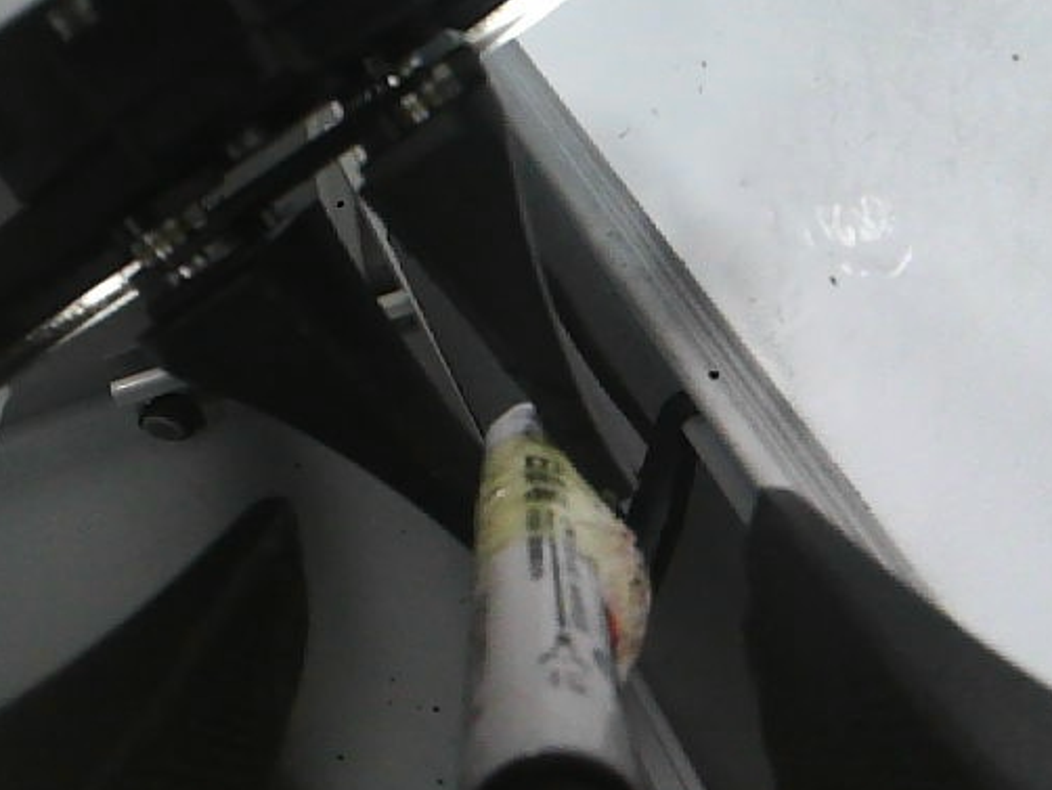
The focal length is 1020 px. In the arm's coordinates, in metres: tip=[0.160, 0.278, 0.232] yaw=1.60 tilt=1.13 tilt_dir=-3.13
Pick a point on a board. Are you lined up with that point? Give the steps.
Board: at (946, 124)
Where the gripper would land if lowered straight down: (540, 574)
Gap right in the picture ≈ 0.104 m
Gap up in the picture ≈ 0.144 m
Picture right, in the arm's axes = (cos(yaw), sin(yaw)) = (cos(1.60), sin(1.60)) = (-0.029, 1.000)
Picture up, in the arm's axes = (-sin(yaw), cos(yaw)) = (-1.000, -0.029)
Move = gap right * picture right + gap up * picture up = 0.104 * (-0.029, 1.000) + 0.144 * (-1.000, -0.029) = (-0.147, 0.100) m
New position = tip + move = (0.160, 0.278) + (-0.147, 0.100) = (0.013, 0.378) m
Distance to move = sqrt((-0.147)^2 + 0.100^2) = 0.178 m
Lined up (within 0.02 m)? 0.178 >= 0.02, so no
